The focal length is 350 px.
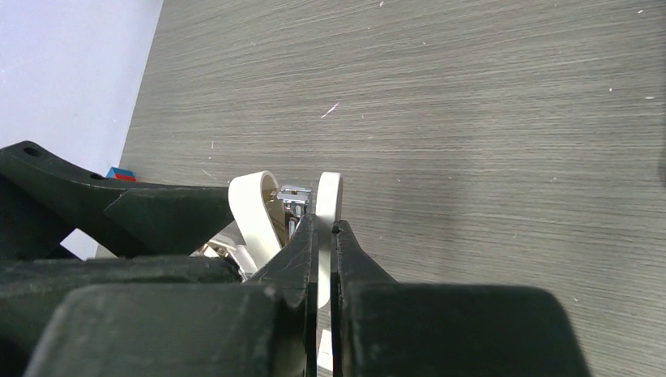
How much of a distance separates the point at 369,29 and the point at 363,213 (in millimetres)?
194

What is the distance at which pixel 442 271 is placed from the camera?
0.28 m

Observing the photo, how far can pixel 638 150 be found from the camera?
0.735 ft

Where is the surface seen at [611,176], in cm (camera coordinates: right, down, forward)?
(18.4, -0.8, 22.9)

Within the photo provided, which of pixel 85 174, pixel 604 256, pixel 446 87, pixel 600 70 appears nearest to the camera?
pixel 85 174

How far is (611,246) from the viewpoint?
0.22 meters

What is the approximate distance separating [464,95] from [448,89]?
0.02m

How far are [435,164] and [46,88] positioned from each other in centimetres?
64.8

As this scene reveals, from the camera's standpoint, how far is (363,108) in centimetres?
34.8

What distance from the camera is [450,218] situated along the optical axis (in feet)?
0.92

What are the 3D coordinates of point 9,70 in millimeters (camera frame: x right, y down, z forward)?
(-500, -182, 539)

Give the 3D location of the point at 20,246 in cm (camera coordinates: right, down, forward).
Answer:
(-14.0, 2.6, 15.6)

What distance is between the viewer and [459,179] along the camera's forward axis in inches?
11.12

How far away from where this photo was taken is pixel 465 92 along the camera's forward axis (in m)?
0.29

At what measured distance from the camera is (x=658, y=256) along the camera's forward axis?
209 mm

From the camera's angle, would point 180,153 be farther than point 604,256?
Yes

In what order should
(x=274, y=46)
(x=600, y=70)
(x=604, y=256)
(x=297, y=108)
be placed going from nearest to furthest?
1. (x=604, y=256)
2. (x=600, y=70)
3. (x=297, y=108)
4. (x=274, y=46)

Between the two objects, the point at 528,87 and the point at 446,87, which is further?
the point at 446,87

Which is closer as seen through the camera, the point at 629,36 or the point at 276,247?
the point at 276,247

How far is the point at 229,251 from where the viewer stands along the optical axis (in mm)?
367

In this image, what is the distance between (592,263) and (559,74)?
13.8 cm

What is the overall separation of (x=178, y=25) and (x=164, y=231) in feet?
1.72
